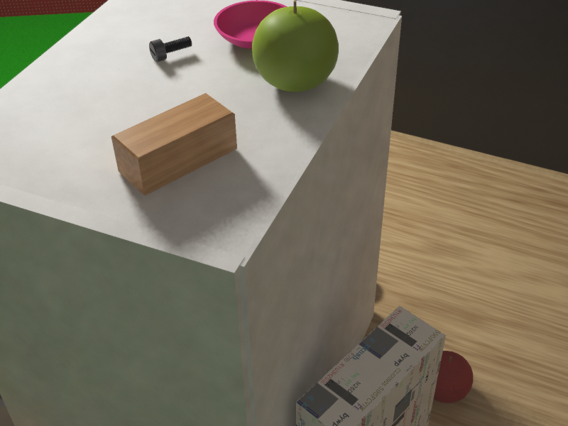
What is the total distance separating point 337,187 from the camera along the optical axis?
698 mm

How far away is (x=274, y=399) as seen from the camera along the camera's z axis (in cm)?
68.2

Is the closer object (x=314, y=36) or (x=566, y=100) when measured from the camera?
(x=314, y=36)

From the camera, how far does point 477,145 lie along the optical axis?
1322mm

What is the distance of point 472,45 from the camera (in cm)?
120.9

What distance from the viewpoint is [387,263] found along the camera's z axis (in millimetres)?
1140

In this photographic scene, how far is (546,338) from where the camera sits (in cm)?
103.5

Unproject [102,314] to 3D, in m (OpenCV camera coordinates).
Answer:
(-0.143, 0.080, 0.615)

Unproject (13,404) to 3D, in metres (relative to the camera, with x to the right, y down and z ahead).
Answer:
(-0.278, 0.196, 0.800)

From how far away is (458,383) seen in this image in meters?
0.93

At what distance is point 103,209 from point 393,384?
0.33m

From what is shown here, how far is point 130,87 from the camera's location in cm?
67.7

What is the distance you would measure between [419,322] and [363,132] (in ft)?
0.67

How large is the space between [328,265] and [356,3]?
0.863ft

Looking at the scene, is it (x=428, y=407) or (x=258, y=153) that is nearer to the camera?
(x=258, y=153)

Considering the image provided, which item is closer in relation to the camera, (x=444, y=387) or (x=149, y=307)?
(x=149, y=307)

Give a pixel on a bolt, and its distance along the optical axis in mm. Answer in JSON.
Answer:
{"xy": [167, 47], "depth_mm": 703}

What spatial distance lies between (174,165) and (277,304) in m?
0.14
